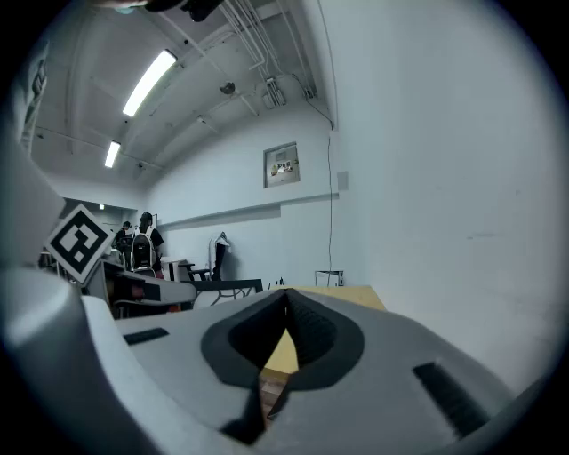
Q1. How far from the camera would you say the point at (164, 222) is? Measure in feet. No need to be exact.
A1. 8 ft

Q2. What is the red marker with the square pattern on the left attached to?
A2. The square-patterned marker on the left is black and white, not red.

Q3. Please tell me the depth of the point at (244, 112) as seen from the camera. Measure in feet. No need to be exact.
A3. 6 ft

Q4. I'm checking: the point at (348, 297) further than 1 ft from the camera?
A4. Yes

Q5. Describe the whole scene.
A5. A wide-angle view from a gripper shows its grey body and dark jaws in the foreground, with a pale yellow surface just beyond them. Behind is a white-walled room with pipes and long lights on the ceiling, and a plain white wall fills the right side. On the left are a black and white patterned marker and, farther back, people in dark clothing near some furniture.

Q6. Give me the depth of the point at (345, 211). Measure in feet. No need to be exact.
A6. 4 ft

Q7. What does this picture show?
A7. It shows a white-walled indoor room seen past a grey gripper with dark jaws, with people in the background on the left.

